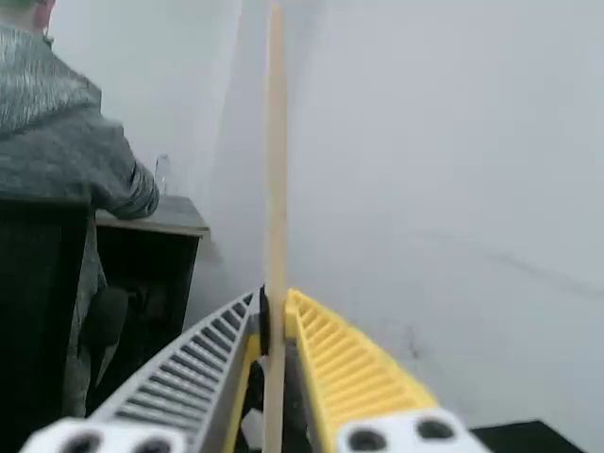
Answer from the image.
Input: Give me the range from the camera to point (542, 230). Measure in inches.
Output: 23.3
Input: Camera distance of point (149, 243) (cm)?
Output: 138.9
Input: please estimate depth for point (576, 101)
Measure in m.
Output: 0.548
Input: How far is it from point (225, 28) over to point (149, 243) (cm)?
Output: 76.6
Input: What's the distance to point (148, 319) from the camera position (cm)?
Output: 144.8
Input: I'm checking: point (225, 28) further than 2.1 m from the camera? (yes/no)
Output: no
